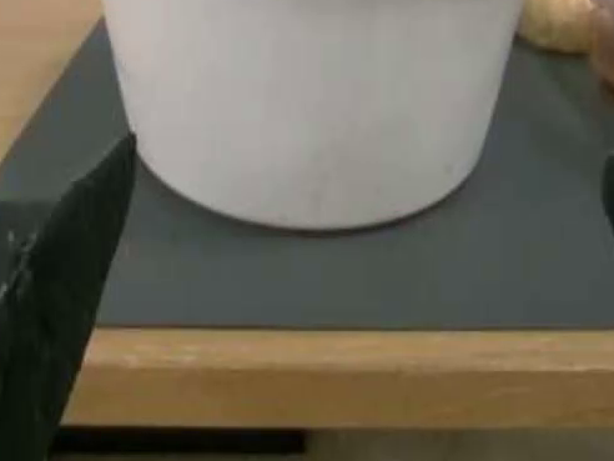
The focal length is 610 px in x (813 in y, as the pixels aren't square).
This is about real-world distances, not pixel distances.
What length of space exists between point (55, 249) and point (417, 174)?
0.610ft

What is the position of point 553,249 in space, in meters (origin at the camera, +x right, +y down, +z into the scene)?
(0.107, 0.006, 0.262)

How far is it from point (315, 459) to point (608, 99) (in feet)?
2.970

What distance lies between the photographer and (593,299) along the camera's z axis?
240 mm

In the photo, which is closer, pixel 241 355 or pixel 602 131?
pixel 241 355

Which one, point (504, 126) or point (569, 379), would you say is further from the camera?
point (504, 126)

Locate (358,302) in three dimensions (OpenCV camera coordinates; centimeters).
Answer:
(2.0, 2.1, 23.8)

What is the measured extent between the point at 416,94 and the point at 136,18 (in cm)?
11.1

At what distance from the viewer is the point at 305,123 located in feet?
0.752

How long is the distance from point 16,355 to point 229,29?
14.2 cm

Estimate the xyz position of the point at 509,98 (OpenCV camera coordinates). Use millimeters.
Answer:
(124, -61, 364)

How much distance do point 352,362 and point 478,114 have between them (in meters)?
0.105

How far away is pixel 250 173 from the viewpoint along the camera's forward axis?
24.5 centimetres

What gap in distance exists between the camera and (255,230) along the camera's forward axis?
265 mm

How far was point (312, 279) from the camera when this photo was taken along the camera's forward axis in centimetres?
24.7

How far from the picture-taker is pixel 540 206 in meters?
0.284

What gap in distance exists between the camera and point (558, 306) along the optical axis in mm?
238

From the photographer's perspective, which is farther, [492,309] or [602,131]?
[602,131]

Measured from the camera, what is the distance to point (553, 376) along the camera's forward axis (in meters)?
0.223

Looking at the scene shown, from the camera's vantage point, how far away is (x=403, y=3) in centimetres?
20.8

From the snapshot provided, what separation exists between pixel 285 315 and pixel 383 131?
0.216 ft
